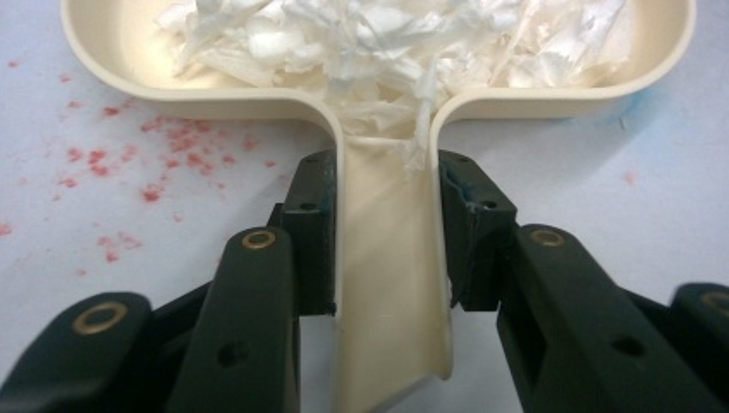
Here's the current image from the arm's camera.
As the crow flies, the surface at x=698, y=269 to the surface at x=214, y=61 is 16 cm.
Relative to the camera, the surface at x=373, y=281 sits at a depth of 9 cm.
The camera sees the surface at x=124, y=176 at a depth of 12 cm.
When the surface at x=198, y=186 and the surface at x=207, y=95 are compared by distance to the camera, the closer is the surface at x=207, y=95.
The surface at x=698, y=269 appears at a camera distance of 12 cm.
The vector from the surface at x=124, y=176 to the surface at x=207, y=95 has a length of 5 cm.
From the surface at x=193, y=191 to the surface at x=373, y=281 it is 6 cm.
